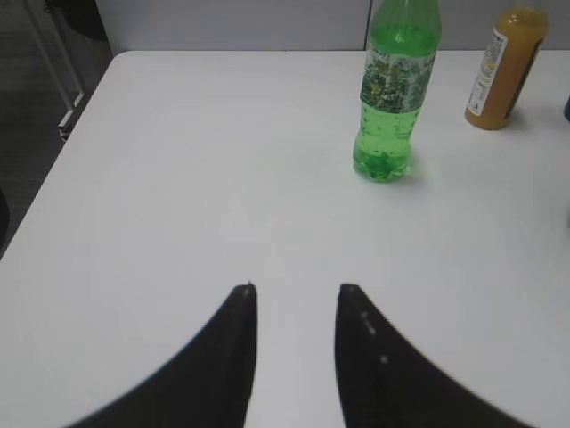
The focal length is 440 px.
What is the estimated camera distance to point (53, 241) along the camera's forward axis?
16.96 inches

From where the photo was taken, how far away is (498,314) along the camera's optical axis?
0.395m

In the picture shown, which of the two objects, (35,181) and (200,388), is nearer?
(200,388)

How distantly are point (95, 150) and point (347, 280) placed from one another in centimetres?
33.4

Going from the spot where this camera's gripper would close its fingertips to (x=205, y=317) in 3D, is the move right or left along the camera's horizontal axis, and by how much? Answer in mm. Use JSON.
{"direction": "left", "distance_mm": 74}

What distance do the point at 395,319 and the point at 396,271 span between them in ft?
0.169

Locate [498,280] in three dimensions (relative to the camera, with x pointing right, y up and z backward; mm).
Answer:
(200, -75, -419)

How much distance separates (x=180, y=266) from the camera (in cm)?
41.7

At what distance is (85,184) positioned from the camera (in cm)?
48.5

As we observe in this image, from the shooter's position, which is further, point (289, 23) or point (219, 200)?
point (289, 23)

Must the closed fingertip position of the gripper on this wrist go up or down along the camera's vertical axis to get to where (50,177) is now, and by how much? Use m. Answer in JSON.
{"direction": "up", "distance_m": 0.059}

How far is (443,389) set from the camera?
0.071 metres

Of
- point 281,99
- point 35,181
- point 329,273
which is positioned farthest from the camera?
point 35,181

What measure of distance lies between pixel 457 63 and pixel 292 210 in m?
0.413

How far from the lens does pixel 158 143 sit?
1.762 ft

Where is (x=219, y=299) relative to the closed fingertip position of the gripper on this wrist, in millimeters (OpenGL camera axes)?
(-64, -55, -275)

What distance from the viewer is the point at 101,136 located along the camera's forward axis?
54.0cm

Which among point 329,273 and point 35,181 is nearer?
point 329,273

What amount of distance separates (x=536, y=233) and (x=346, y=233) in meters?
0.199

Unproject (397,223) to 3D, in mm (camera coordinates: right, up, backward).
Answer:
(116, -23, -463)

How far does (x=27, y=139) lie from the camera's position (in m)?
1.667

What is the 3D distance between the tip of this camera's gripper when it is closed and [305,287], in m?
0.290

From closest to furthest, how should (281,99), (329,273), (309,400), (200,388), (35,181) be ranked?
(200,388) < (309,400) < (329,273) < (281,99) < (35,181)

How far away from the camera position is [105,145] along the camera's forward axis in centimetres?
52.9

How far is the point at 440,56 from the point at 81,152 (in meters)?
0.552

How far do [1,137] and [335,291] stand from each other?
5.669ft

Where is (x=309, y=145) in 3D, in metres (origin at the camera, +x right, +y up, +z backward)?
(0.027, 0.070, -0.546)
